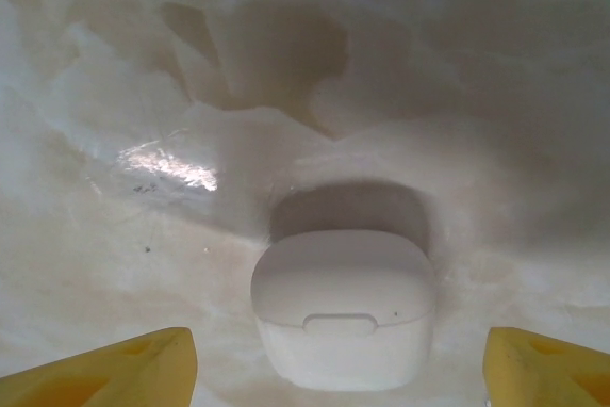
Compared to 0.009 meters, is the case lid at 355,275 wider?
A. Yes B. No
A
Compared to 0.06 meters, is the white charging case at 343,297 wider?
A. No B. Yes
A
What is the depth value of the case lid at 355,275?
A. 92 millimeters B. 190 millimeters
A
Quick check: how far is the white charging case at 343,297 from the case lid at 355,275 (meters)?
0.006 meters.
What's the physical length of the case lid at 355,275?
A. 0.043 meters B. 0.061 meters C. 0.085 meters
A
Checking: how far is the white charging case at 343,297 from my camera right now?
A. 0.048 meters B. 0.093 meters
B
